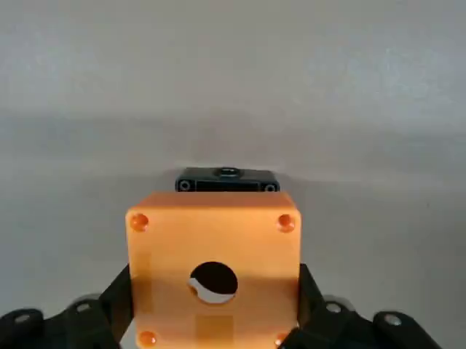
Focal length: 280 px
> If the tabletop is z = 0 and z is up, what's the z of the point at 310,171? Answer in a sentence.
Relative to the tabletop, the height of the point at 310,171 is 0.0 cm.
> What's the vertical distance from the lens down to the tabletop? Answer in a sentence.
The camera is 21.3 cm above the tabletop.
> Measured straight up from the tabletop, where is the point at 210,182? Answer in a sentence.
Measured up from the tabletop, the point at 210,182 is at 3.4 cm.
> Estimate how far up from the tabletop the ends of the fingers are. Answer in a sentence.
To bring its tips level with the tabletop, the hand must descend 7.4 cm.
